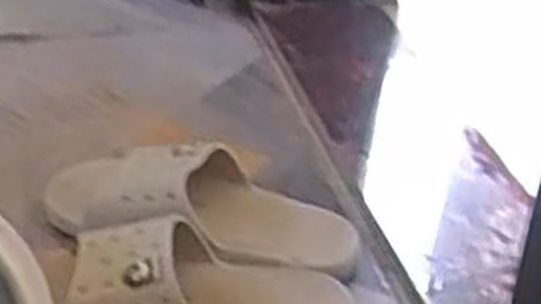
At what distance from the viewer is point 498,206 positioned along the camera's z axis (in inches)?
35.64

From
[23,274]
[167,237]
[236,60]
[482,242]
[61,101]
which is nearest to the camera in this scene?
[23,274]

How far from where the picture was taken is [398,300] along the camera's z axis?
2.731 ft

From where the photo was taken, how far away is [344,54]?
1.140 meters

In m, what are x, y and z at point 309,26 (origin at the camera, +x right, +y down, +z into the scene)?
(0.043, -0.139, 1.184)

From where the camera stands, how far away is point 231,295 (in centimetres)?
79.4

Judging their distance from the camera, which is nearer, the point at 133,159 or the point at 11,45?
the point at 133,159

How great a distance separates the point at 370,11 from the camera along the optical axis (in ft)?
3.883

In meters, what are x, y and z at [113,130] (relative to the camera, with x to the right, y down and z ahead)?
(-0.146, -0.020, 0.990)

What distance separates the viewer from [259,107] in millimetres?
1045

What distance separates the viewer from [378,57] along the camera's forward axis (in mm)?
1107

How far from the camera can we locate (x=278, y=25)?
47.49 inches

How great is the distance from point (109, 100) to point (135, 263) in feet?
1.081

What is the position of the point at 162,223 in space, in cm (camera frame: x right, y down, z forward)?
(-7.9, 5.3, 78.4)

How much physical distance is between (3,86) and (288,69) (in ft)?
0.954

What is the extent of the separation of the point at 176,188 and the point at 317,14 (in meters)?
0.421

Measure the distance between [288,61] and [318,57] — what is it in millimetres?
33

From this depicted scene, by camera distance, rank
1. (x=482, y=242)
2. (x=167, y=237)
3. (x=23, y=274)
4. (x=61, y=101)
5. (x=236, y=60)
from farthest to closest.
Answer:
(x=236, y=60) → (x=61, y=101) → (x=482, y=242) → (x=167, y=237) → (x=23, y=274)

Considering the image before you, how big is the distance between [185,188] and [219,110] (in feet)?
0.739

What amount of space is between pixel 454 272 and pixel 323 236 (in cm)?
10.8

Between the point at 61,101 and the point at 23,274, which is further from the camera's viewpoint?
the point at 61,101

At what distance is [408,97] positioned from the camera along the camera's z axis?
4.053 feet

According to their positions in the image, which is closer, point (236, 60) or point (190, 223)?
point (190, 223)
